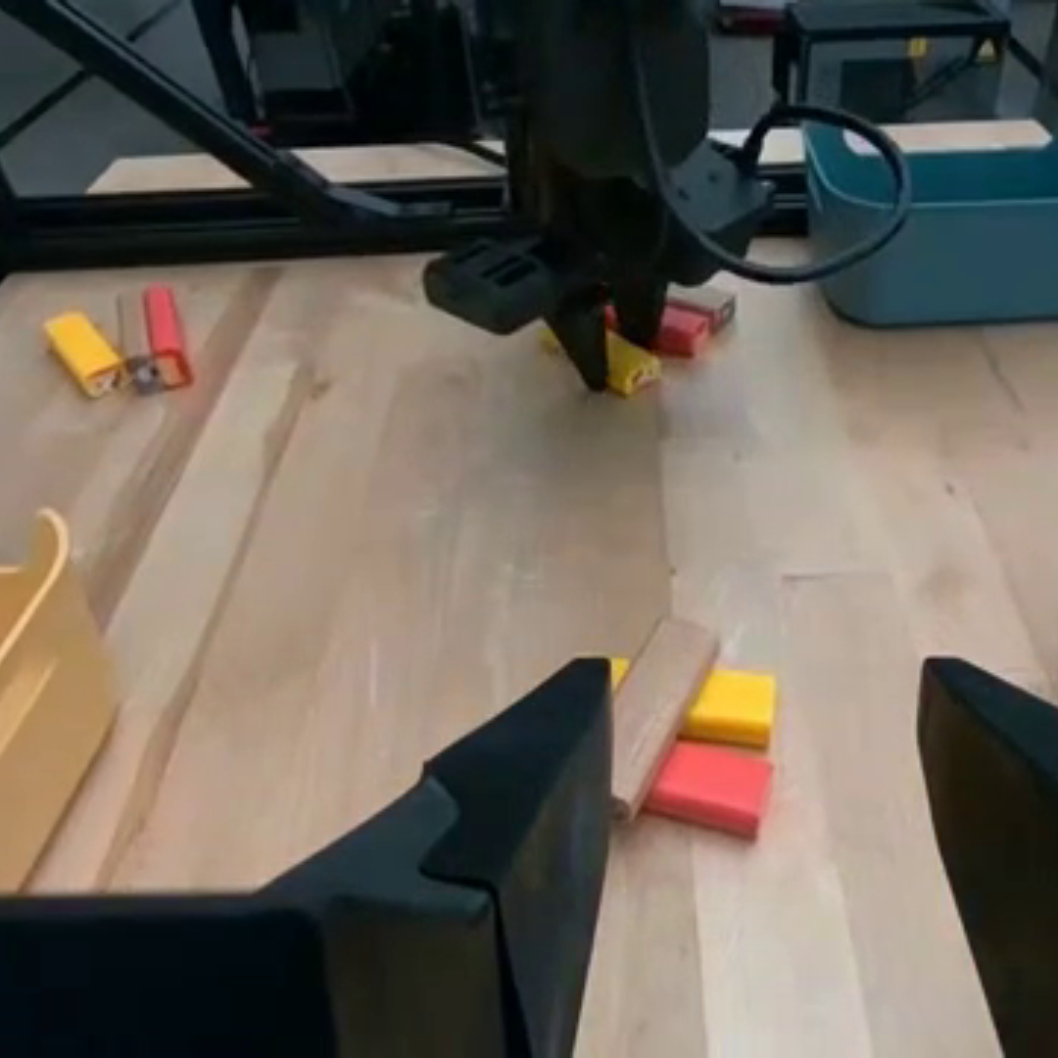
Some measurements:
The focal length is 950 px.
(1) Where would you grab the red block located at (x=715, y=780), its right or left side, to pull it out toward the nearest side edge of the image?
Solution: right
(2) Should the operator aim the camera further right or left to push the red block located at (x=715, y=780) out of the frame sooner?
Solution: left
